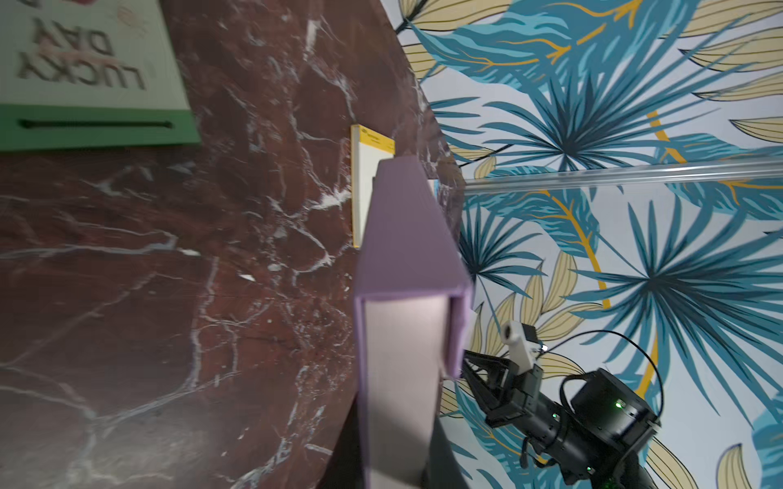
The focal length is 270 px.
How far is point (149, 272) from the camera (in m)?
0.179
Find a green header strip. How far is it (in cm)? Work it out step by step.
Position in the image: (66, 123)
Edge pixels: (100, 108), (100, 146)
Size in the image = 146 - 108 = 38 px
Physical size ≈ 1.9 cm
Depth = focal length · physical size / size in the image = 270 · 1.9 / 38 = 13.5 cm
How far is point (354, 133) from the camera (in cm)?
35.1
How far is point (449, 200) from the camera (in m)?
0.735
